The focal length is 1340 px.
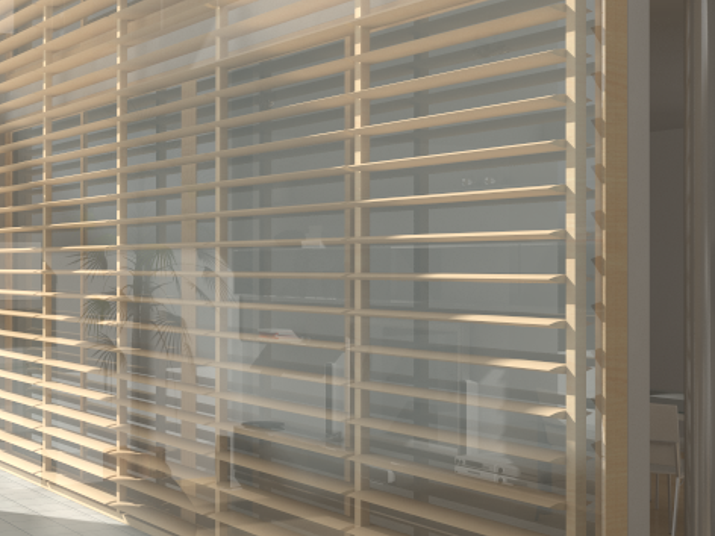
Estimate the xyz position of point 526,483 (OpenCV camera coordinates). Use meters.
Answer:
(0.55, 0.70, 4.35)

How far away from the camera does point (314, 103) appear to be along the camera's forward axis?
3.94 metres

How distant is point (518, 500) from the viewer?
4.34 m

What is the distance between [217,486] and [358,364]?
1.86 feet

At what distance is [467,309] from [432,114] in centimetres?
62

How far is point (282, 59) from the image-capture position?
3.88 meters

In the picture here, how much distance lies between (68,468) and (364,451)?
0.92 meters

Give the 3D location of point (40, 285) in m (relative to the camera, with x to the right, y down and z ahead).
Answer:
(-0.83, 0.05, 3.51)

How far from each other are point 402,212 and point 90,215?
100 cm

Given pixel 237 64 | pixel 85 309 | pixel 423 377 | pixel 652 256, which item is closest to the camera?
pixel 85 309

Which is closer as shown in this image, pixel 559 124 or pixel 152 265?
pixel 152 265

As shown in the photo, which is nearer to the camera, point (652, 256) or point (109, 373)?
point (109, 373)

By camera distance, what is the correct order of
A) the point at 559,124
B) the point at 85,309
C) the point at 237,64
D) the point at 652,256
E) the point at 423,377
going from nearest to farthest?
the point at 85,309, the point at 237,64, the point at 423,377, the point at 559,124, the point at 652,256

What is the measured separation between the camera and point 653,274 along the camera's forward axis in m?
11.5

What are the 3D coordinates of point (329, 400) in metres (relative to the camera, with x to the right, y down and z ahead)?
(-0.08, 0.39, 3.97)

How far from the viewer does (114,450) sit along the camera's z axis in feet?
11.9

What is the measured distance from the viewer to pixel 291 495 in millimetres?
3901

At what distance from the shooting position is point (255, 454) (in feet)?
12.6

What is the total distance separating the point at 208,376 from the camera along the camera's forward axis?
3760 mm

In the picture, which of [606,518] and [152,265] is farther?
[606,518]

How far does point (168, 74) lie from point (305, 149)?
0.47 meters

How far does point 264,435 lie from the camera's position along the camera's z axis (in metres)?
3.85

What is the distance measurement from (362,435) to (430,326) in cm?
40
